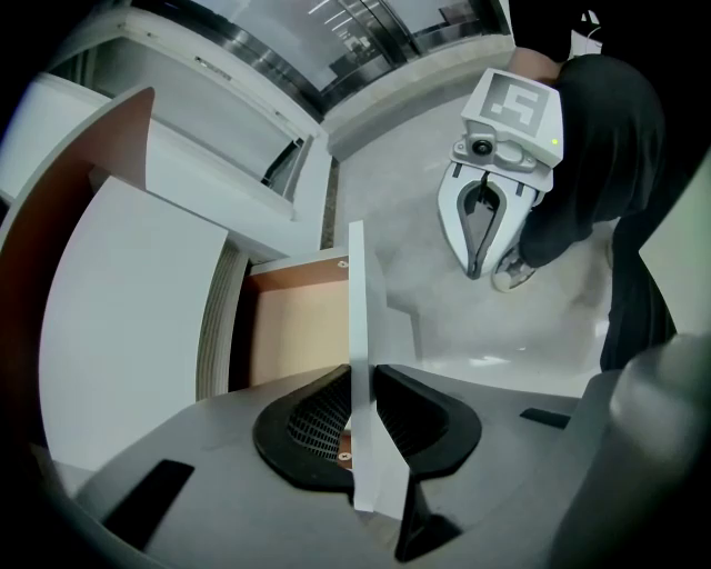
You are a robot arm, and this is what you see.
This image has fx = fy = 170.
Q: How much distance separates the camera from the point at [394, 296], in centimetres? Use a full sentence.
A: The camera is separated from the point at [394, 296] by 62.4 centimetres.
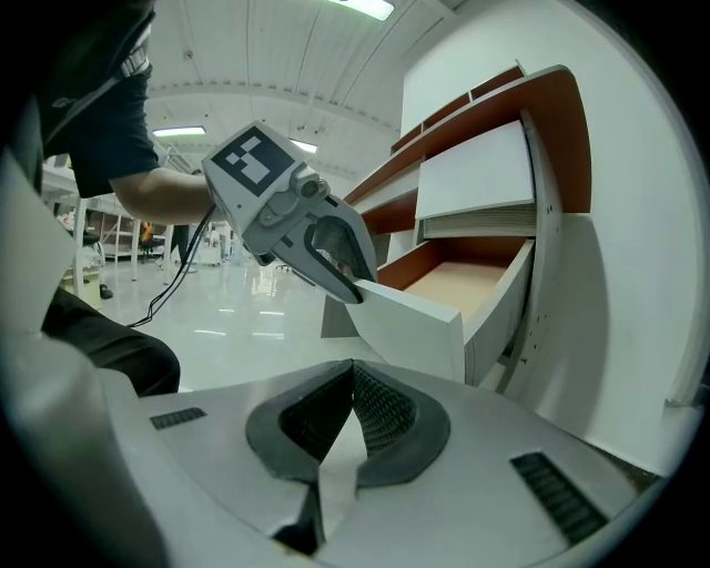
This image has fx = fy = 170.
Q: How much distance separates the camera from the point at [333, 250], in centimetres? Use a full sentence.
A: The camera is separated from the point at [333, 250] by 19.7 centimetres.
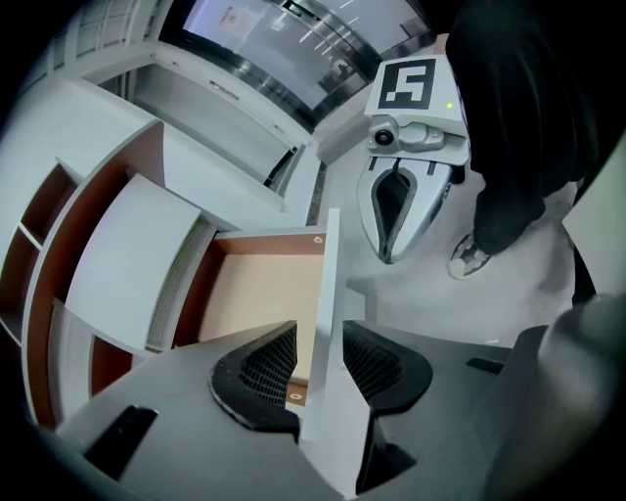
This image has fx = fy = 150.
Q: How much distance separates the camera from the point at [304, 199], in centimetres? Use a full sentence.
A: The camera is separated from the point at [304, 199] by 105.1 centimetres.
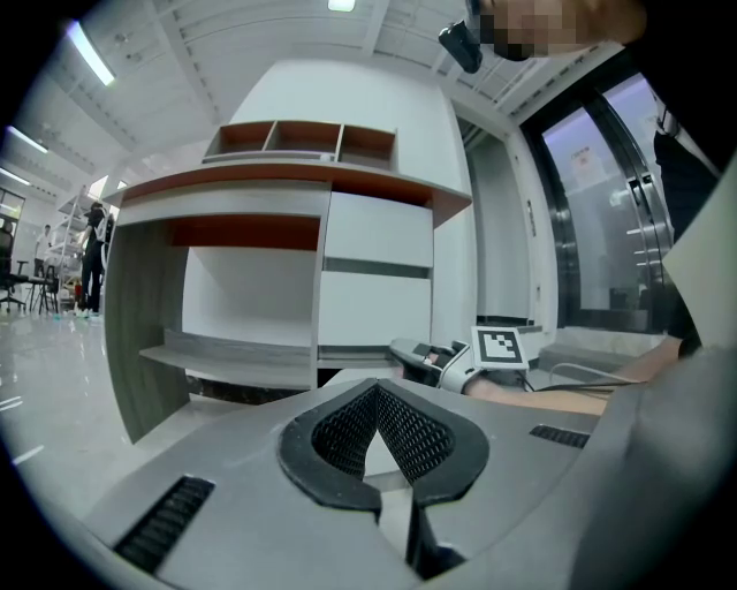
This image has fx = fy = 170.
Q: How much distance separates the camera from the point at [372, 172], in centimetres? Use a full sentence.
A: The camera is separated from the point at [372, 172] by 26.7 centimetres.
